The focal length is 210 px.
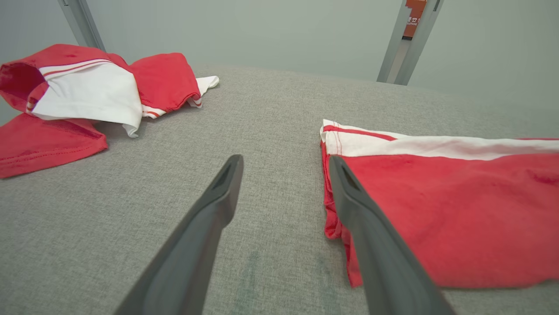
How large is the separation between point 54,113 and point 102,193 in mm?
109

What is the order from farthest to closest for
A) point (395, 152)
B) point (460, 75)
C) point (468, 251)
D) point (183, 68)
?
point (460, 75) → point (183, 68) → point (395, 152) → point (468, 251)

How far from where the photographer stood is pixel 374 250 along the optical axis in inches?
2.52

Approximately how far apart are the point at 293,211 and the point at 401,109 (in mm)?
230

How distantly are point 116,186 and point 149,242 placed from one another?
6.9cm

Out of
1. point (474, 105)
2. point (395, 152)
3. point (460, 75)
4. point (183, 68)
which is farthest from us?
point (460, 75)

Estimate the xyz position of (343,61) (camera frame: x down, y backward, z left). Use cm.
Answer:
(-27.3, -64.9, -19.9)

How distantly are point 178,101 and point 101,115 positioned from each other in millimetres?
80

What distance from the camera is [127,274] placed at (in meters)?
0.140

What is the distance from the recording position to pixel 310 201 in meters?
0.180

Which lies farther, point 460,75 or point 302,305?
point 460,75

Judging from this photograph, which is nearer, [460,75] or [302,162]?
[302,162]

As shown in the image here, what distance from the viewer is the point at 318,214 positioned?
17.2 centimetres

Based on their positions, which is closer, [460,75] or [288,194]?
[288,194]

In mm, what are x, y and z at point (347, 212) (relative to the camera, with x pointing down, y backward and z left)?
(24, -80, -26)

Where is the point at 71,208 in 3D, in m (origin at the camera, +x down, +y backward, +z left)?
(0.049, -0.171, 0.174)

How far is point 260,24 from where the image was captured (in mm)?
616

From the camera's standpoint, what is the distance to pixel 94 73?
0.233 m

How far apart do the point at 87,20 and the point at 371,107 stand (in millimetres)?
905

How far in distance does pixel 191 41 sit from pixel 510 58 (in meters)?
0.945

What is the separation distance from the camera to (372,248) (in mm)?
65

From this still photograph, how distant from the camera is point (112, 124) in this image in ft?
0.819

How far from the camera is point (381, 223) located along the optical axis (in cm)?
6.8
